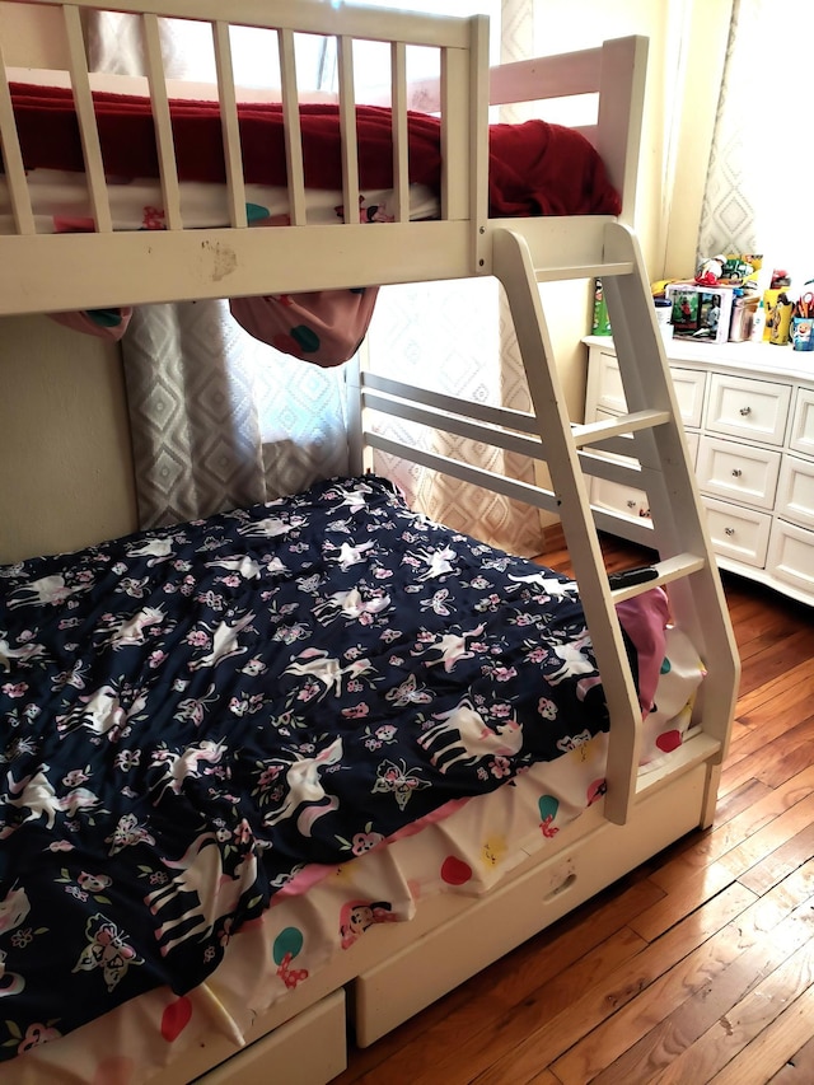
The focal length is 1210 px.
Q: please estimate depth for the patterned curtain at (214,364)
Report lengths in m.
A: Approx. 3.3 m
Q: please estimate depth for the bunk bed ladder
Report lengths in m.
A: Approx. 2.6 m
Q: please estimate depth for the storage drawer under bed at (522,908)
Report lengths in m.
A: Approx. 2.4 m
